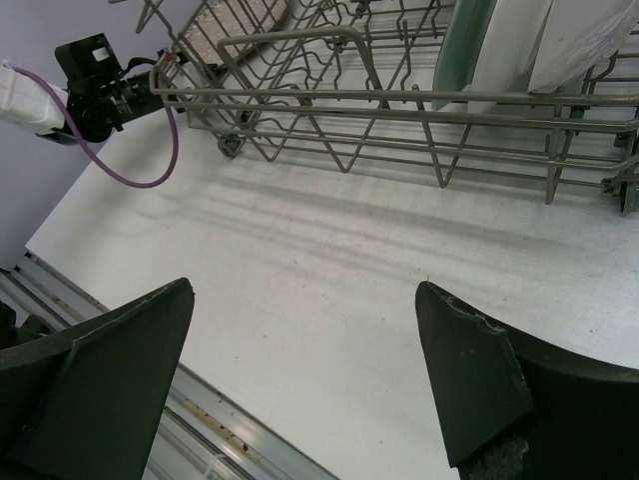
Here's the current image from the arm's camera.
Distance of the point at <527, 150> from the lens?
37.5 cm.
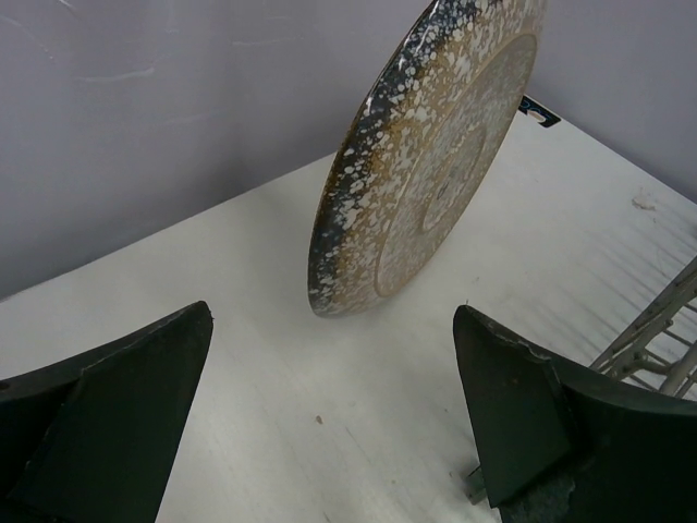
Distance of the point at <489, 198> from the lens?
47.7 cm.
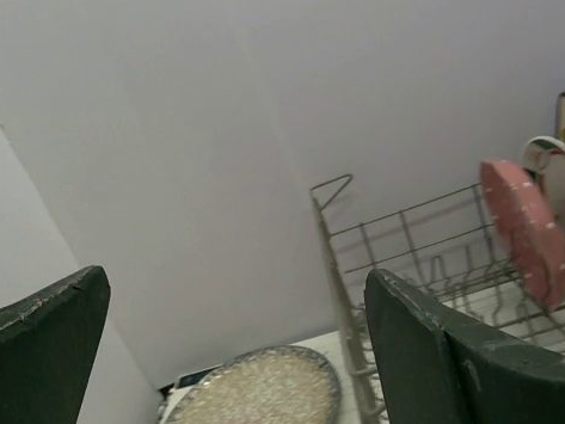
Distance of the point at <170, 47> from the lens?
64.7 cm.
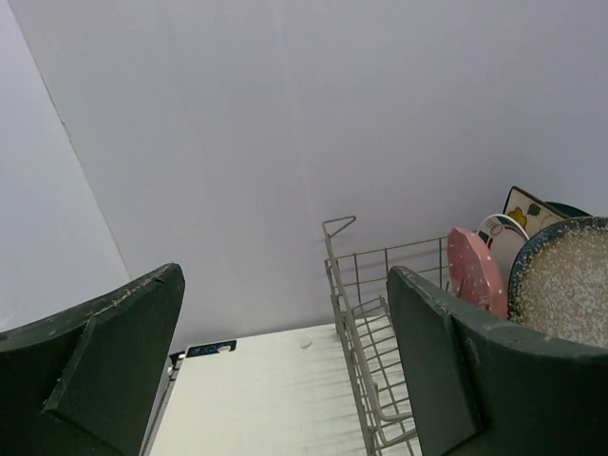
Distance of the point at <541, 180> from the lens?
68.1 cm.
